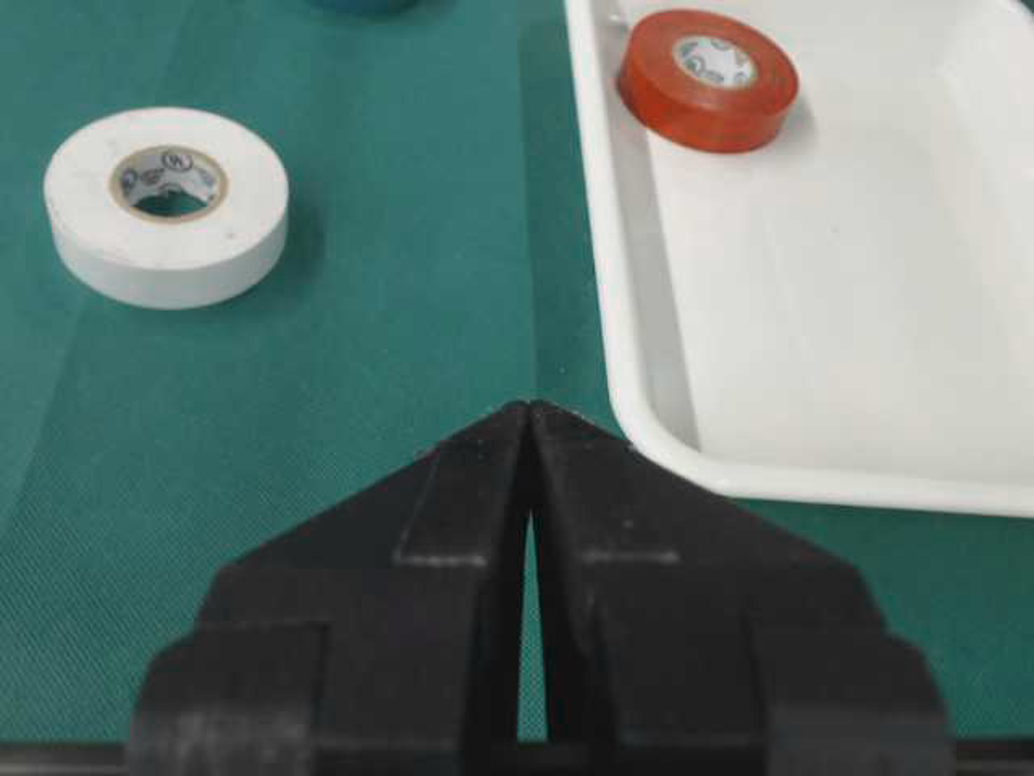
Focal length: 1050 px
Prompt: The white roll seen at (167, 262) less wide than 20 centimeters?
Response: yes

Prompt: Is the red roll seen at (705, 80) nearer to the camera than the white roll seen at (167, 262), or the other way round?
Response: white roll

